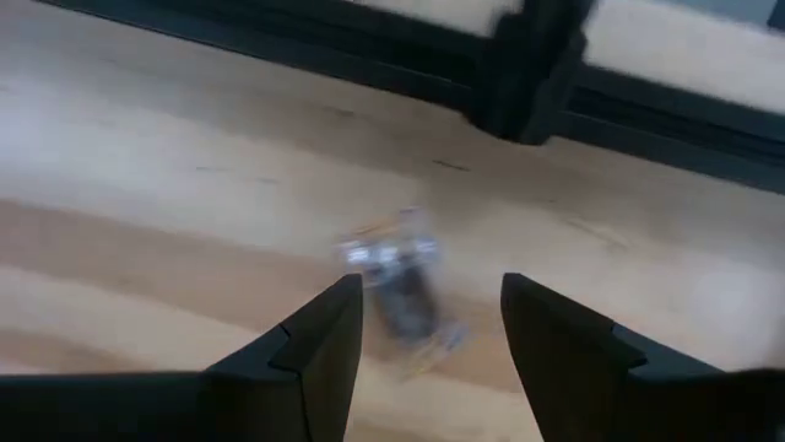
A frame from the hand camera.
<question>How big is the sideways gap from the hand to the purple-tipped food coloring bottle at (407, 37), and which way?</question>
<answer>Not in frame</answer>
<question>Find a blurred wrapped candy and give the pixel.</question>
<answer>(399, 283)</answer>
